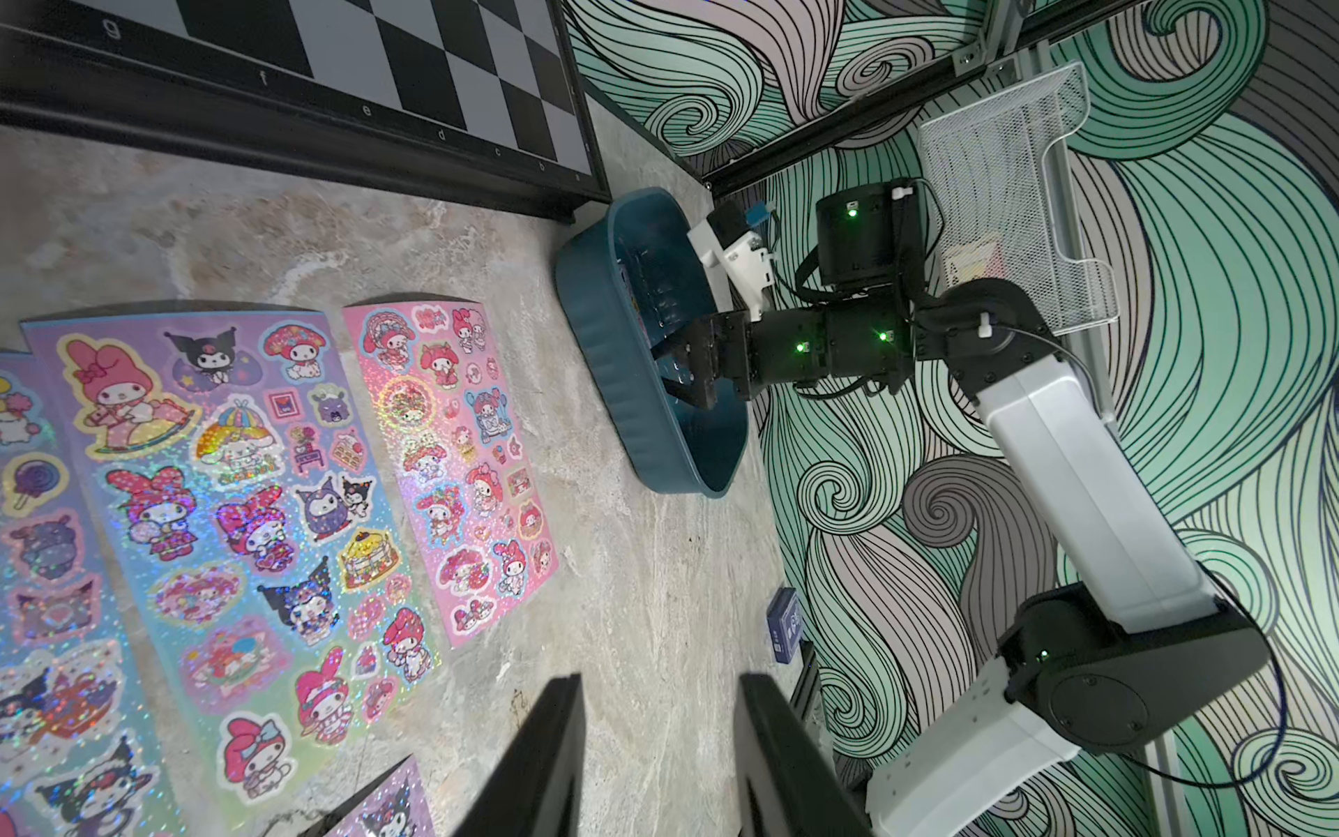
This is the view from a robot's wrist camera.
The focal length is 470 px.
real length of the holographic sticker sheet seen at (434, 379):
7in
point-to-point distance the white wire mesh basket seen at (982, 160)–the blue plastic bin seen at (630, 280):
18in
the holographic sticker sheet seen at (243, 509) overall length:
7in
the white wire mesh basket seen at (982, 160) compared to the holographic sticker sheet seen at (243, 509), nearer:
The holographic sticker sheet
